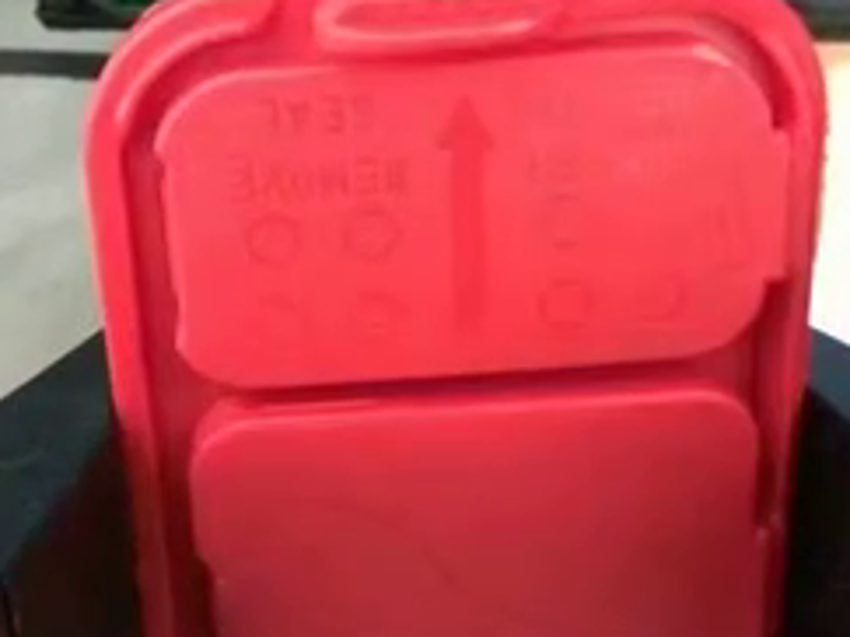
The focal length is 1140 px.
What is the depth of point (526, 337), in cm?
6.8
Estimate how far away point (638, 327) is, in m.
0.068
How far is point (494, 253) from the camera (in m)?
0.066
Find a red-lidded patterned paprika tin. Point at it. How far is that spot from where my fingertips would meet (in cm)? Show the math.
Where the fingertips would meet: at (459, 352), depth: about 10.9 cm
Red-lidded patterned paprika tin: at (445, 376), depth: about 6.9 cm
Forward = object depth - fingertip depth = 6.9 - 10.9 = -4.0 cm
Right of the fingertips: about -0.5 cm
Down from the fingertips: about -0.5 cm
Total distance = sqrt(forward^2 + right^2 + down^2) = sqrt((-4.0)^2 + (-0.5)^2 + (-0.5)^2) = 4.1 cm
